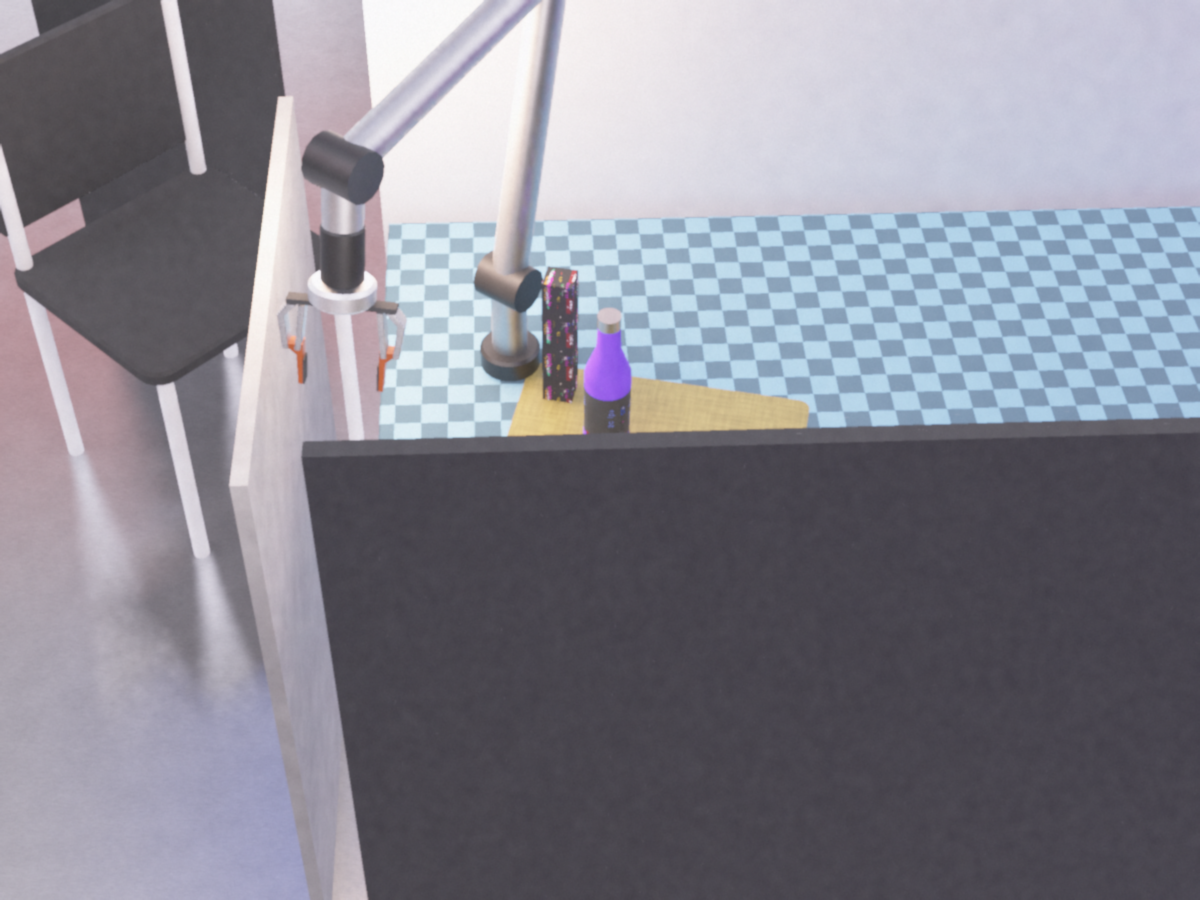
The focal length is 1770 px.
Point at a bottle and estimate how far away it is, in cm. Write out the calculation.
Pixel: (607, 379)
Opposite edges: (584, 371), (631, 371)
Span in pixels = 631 - 584 = 47 px
Real span: about 5.9 cm
Distance = focal length * real span / span in pixels = 1770 * 5.9 / 47 = 222.2 cm
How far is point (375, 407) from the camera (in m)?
3.499
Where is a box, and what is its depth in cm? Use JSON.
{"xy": [560, 334], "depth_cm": 231.4}
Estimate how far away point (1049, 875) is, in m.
2.155
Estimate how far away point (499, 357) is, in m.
2.410
